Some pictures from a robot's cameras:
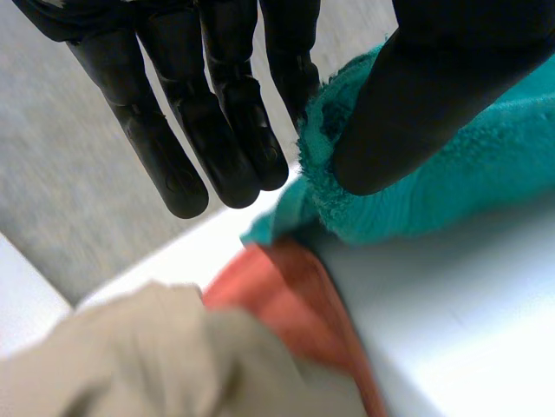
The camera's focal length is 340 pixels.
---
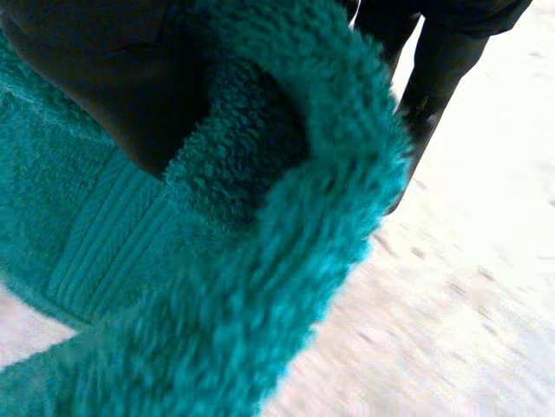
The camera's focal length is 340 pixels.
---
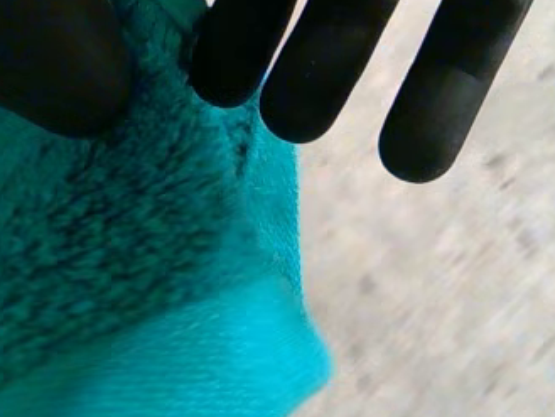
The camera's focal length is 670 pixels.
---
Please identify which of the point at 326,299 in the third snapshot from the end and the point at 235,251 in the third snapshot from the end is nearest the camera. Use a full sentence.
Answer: Of the point at 326,299 in the third snapshot from the end and the point at 235,251 in the third snapshot from the end, nearest the camera position is the point at 326,299 in the third snapshot from the end.
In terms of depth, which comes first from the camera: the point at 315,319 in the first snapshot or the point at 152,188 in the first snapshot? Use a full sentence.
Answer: Between the point at 315,319 in the first snapshot and the point at 152,188 in the first snapshot, the one that comes first in depth is the point at 315,319 in the first snapshot.
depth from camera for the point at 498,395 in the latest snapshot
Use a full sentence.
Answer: The range from the camera to the point at 498,395 in the latest snapshot is 607 mm.
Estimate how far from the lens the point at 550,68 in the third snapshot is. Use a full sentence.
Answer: From the lens, the point at 550,68 in the third snapshot is about 717 mm away.
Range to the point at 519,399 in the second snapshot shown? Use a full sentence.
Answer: Along the camera's viewing axis, the point at 519,399 in the second snapshot shown is 467 mm out.
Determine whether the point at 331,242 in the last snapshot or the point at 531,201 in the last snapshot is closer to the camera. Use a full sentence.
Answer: Between the point at 331,242 in the last snapshot and the point at 531,201 in the last snapshot, the one that comes first in depth is the point at 331,242 in the last snapshot.
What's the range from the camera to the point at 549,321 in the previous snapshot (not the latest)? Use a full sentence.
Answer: The camera is separated from the point at 549,321 in the previous snapshot (not the latest) by 504 mm.
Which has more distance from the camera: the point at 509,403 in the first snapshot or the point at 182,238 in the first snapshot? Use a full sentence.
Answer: Looking at the point at 182,238 in the first snapshot and the point at 509,403 in the first snapshot, the one further back is the point at 182,238 in the first snapshot.
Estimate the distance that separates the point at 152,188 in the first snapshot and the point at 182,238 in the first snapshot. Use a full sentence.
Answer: The direct distance between the point at 152,188 in the first snapshot and the point at 182,238 in the first snapshot works out to 111 mm.
